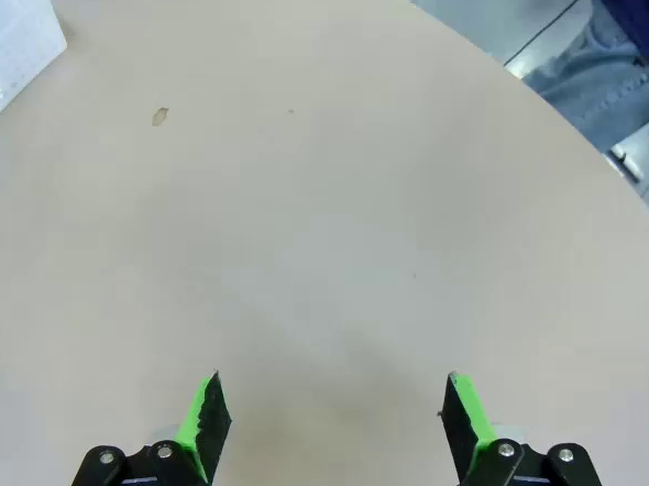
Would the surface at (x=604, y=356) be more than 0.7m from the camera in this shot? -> No
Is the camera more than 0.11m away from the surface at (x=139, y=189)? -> Yes
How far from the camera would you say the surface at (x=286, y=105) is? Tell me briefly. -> Estimated at 0.284m.
